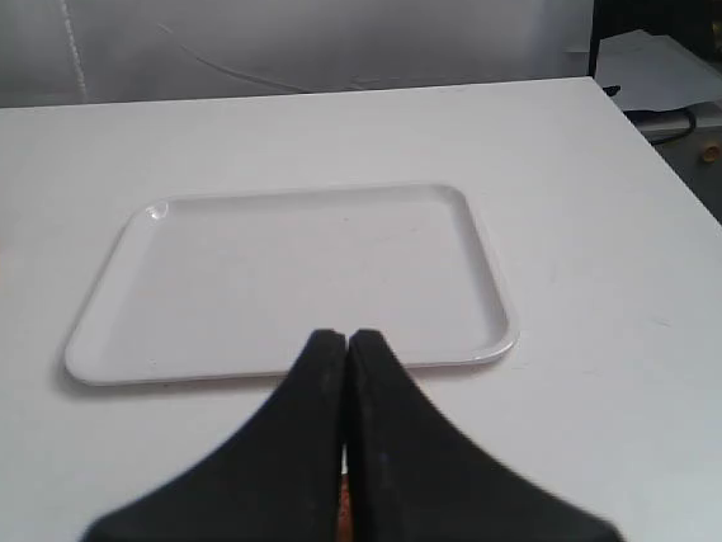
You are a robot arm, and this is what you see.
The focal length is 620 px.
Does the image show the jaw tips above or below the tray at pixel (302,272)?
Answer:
Below.
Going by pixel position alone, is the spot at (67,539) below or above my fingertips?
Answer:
Below.
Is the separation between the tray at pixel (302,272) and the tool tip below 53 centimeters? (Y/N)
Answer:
Y.
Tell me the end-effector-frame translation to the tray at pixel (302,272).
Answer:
2.2 centimeters left, 10.4 centimeters down and 29.7 centimeters forward.
